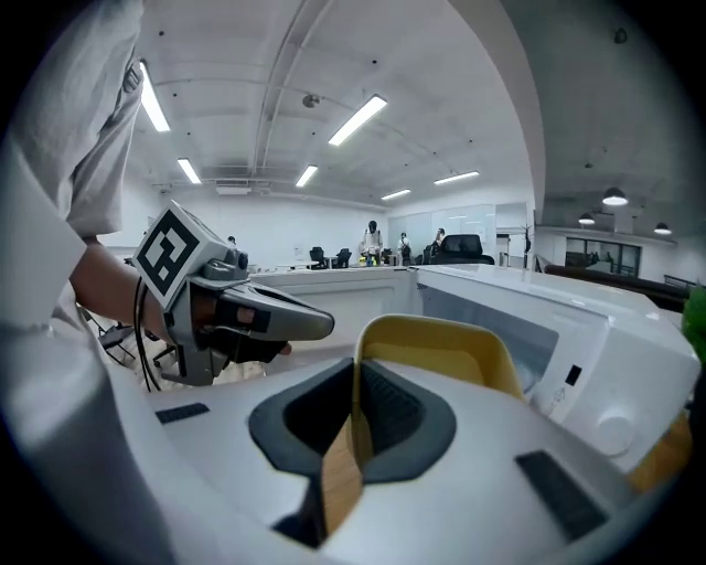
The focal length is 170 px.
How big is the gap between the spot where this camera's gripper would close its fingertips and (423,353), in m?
0.078

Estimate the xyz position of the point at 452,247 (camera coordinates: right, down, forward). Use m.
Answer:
(0.793, -0.236, 1.254)

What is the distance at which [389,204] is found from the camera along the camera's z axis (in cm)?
611.6

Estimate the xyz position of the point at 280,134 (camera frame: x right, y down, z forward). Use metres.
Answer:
(-1.604, -2.996, 2.678)

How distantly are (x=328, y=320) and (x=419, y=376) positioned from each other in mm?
97

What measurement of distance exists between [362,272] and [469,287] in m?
0.189

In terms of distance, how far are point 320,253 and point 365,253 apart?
7.945ft

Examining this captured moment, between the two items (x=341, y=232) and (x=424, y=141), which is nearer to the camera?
(x=424, y=141)

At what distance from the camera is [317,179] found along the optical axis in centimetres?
502.7

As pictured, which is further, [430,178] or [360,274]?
[430,178]

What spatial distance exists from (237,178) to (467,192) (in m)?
6.255

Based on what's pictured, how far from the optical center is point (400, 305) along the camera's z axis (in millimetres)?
360

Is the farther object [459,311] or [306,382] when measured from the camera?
[459,311]

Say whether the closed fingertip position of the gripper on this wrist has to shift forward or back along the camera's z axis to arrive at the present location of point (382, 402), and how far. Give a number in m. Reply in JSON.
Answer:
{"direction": "back", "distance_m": 0.027}

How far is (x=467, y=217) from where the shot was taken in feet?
13.186

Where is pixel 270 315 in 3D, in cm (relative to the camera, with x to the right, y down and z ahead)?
(-6.9, 3.1, 12.3)

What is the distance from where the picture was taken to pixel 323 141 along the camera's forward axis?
311.8 cm

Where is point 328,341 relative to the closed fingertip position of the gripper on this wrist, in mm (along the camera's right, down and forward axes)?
(-55, 89, 237)

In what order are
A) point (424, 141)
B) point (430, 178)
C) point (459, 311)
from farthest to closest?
point (430, 178), point (424, 141), point (459, 311)

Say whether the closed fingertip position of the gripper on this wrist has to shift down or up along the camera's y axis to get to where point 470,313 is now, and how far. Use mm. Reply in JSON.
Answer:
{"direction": "down", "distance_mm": 61}

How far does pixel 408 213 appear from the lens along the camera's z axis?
550.6cm

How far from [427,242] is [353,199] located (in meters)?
2.983

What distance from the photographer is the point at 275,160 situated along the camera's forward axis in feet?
12.048

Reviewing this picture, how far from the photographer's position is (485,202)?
350.6 cm

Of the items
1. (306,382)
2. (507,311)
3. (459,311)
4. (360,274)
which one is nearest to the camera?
(306,382)

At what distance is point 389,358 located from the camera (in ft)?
0.444

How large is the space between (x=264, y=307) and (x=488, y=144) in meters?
4.689
